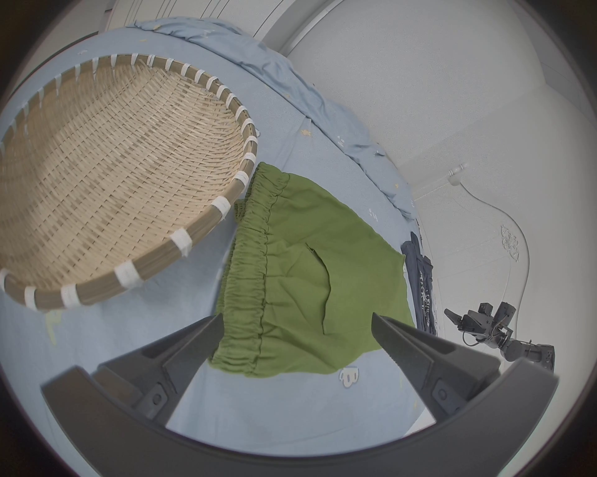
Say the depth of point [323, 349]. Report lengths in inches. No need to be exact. About 6 inches from the camera.
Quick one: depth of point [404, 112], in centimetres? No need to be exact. 105 centimetres from the camera.
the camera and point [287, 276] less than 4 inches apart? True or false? False.
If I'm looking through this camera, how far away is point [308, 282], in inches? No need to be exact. Somewhere near 6 inches.
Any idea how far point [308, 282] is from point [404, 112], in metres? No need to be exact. My estimate is 1.75 metres.
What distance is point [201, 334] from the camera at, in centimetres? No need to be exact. Point [201, 334] sits about 6 centimetres away.
